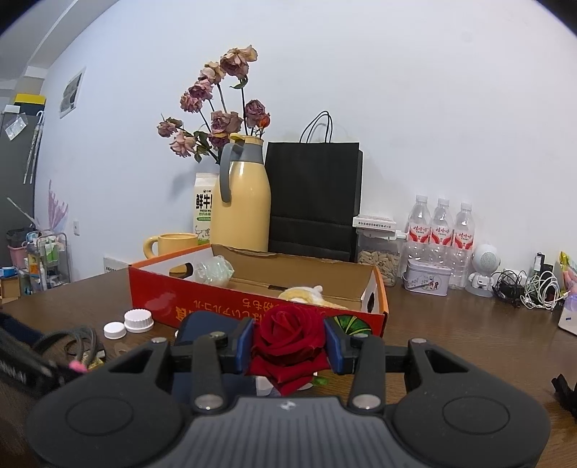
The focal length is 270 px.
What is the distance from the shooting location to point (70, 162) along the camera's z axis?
124.6 cm

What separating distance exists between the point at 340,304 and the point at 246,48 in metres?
0.569

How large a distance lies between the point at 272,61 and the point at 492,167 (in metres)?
0.748

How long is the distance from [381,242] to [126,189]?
3.578 feet

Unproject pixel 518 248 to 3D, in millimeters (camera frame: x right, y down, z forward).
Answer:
(650, -31, 551)

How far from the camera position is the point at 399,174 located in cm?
65.2

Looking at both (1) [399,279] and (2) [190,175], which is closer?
(1) [399,279]

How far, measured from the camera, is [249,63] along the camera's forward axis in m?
0.733

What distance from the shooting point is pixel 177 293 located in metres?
0.297

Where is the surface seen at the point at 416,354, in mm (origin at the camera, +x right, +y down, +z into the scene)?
(44, 32, 81)

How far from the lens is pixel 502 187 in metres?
0.543

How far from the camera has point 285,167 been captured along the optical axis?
663 mm

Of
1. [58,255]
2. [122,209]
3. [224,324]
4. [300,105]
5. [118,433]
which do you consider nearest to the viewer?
[118,433]

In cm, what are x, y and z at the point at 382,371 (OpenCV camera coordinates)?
(2.8, 3.3, 7.1)

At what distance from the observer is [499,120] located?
502 mm

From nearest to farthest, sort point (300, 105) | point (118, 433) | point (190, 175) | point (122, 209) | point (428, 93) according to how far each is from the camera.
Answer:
1. point (118, 433)
2. point (428, 93)
3. point (300, 105)
4. point (190, 175)
5. point (122, 209)

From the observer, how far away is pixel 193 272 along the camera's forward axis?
0.458m

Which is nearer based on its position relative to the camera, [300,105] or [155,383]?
[155,383]

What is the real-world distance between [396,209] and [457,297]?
11.18 inches

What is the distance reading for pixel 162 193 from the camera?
3.145 ft

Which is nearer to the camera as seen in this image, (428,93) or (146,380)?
(146,380)

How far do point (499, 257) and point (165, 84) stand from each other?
1.348 metres

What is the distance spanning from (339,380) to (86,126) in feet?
5.985
